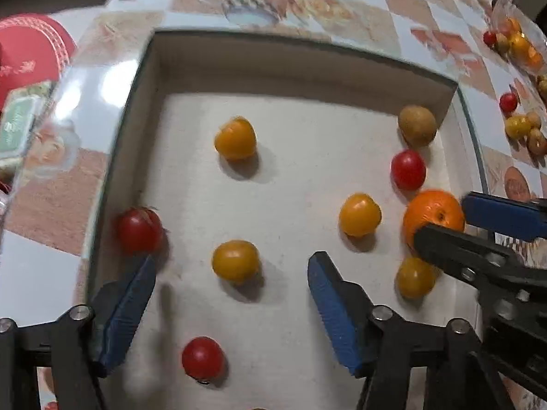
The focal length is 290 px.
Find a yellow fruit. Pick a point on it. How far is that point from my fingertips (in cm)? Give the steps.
Where the fingertips would meet: pixel (231, 255), depth ≈ 13.1 cm
Yellow fruit: pixel (236, 260), depth ≈ 11.8 cm
Ahead = object depth - fingertip depth = 11.8 - 13.1 = -1.3 cm
Right of the fingertips ≈ 0.2 cm
Down from the fingertips ≈ -0.1 cm
Distance = √(ahead² + right² + down²) = √((-1.3)² + 0.2² + (-0.1)²) = 1.3 cm
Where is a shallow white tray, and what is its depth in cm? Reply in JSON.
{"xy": [146, 124], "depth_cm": 15.4}
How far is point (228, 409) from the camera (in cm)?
11.1
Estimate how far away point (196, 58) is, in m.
0.166
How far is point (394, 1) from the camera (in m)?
0.219
